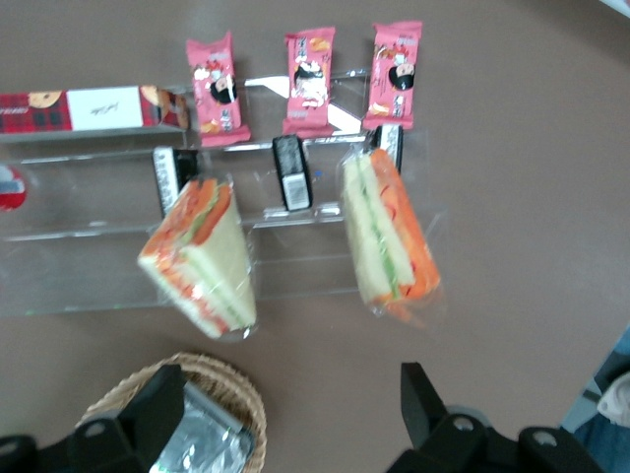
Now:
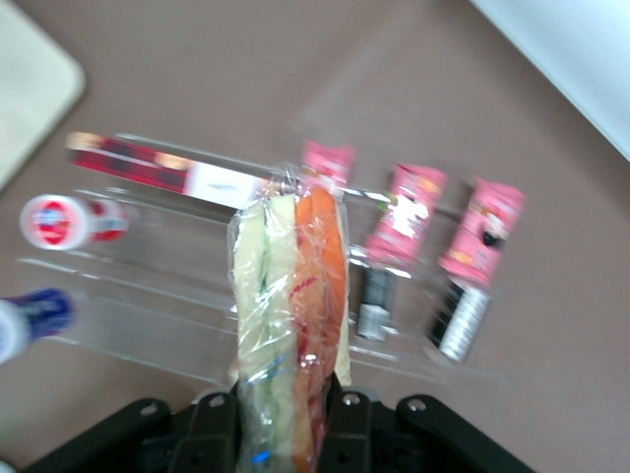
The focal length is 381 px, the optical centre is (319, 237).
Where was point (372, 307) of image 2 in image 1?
[288, 178]
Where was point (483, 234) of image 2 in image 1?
[396, 78]
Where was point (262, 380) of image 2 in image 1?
moved
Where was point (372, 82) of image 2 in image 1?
out of view
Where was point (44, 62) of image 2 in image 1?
out of view
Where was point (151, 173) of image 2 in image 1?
[27, 120]
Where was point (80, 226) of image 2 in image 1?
out of view
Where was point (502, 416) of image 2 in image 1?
[477, 265]
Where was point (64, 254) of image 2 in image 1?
out of view
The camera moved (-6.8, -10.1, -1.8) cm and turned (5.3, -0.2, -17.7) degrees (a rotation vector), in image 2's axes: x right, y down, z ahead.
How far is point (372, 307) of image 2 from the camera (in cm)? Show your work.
Same point in image 1: (288, 178)
Lens distortion: small
Corrected for the turn = (288, 178) rotated by (-5.3, 0.2, 17.7) degrees = (303, 207)
Disparity in y = 207 − 307 = -100 px
Pixels from centre = 207 − 237 = -30 px
Depth = (focal length × move down − pixels from centre × move ahead) ÷ disparity = (381 × (-10.1) − (-30) × (-1.8)) ÷ (-100) = (-3848.1 − 54) ÷ (-100) = -3902.1 ÷ (-100) = 39.0 cm
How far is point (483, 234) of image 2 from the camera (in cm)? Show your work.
Same point in image 1: (396, 78)
Lens distortion: small
Corrected for the turn = (396, 78) rotated by (-5.3, 0.2, 17.7) degrees = (433, 147)
Disparity in y = 147 − 234 = -87 px
Pixels from centre = 147 − 237 = -90 px
Depth = (focal length × move down − pixels from centre × move ahead) ÷ disparity = (381 × (-10.1) − (-90) × (-1.8)) ÷ (-87) = (-3848.1 − 162) ÷ (-87) = -4010.1 ÷ (-87) = 46.1 cm
